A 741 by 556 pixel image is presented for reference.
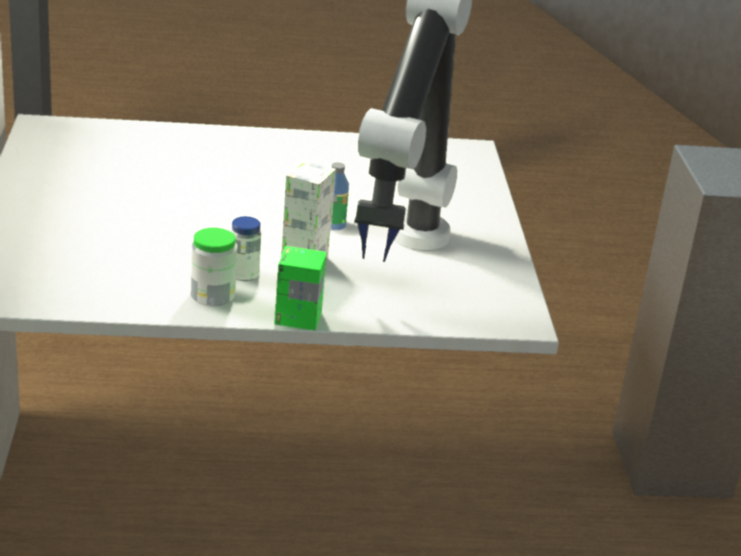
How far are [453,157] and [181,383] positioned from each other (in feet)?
3.726

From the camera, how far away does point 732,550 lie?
3.450 m

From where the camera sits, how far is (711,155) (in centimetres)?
336.2

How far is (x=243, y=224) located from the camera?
261.5 centimetres

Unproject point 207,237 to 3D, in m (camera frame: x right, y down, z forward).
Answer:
(-0.305, -0.075, 2.531)

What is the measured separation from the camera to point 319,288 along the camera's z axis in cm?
248.5

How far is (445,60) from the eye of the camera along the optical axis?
8.552 ft

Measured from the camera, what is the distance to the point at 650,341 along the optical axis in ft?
11.564

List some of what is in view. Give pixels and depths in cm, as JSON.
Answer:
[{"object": "box", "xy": [300, 288], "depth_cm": 248.6}]

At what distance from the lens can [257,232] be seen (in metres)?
2.619

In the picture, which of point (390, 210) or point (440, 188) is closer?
point (390, 210)

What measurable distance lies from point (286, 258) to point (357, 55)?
392.1 centimetres

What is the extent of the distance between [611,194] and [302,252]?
291.8cm

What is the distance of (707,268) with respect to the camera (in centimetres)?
326.7

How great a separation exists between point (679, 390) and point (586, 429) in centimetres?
46.7

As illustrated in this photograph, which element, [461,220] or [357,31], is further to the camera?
[357,31]

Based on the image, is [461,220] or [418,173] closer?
[418,173]

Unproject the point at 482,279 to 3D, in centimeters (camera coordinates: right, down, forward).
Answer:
(22.6, 0.3, 275.0)
